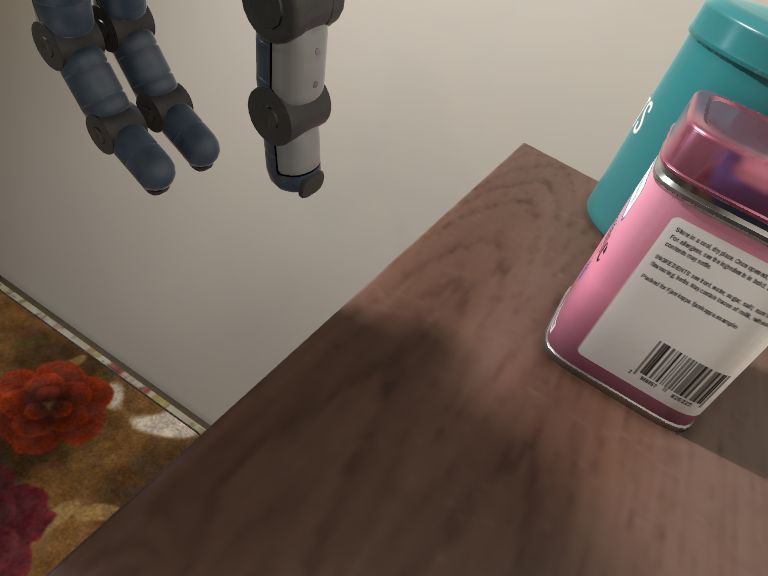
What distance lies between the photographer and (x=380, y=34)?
107.4 centimetres

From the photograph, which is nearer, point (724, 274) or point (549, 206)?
point (724, 274)

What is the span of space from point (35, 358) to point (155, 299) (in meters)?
0.459

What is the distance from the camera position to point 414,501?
0.201m

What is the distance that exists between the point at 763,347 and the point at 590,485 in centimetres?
8.7

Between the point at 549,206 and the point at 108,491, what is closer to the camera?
the point at 549,206

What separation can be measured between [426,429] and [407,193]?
39.04 inches

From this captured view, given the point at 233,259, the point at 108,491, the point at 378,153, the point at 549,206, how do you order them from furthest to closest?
the point at 108,491, the point at 233,259, the point at 378,153, the point at 549,206

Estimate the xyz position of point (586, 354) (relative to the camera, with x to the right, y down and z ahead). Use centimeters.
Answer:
(8.9, 2.9, 27.1)

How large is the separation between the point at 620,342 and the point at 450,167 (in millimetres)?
897

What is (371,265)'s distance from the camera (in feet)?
4.289

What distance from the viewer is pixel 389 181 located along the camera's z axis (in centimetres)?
119.6

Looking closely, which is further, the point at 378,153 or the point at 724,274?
the point at 378,153

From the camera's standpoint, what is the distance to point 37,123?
160.8 cm

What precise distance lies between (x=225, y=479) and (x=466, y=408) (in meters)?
0.098

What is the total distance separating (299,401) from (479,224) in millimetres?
180

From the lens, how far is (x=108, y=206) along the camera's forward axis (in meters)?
1.624

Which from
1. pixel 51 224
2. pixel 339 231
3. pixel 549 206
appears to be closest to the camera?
pixel 549 206

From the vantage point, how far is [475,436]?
231mm

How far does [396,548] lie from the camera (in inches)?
7.35

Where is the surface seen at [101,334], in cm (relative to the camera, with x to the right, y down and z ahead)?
(-87.8, 14.5, 191.6)

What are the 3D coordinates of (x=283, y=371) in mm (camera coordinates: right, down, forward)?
(-37, 31, 226)

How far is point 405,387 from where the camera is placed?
0.239m
